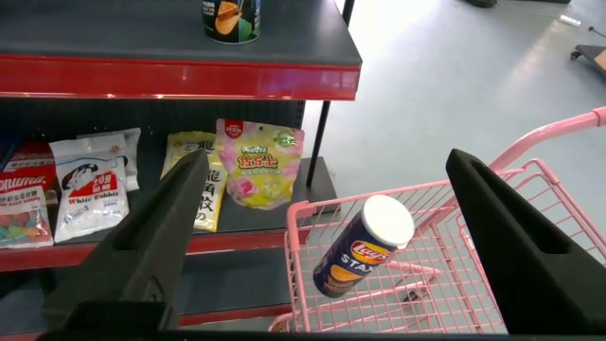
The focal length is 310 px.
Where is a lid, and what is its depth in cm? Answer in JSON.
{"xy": [385, 214], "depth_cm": 37.7}
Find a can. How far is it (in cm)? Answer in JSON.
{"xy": [377, 233], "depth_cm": 36.0}
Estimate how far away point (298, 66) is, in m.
0.35
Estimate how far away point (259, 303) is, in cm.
94.3
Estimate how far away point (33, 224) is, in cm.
60.3
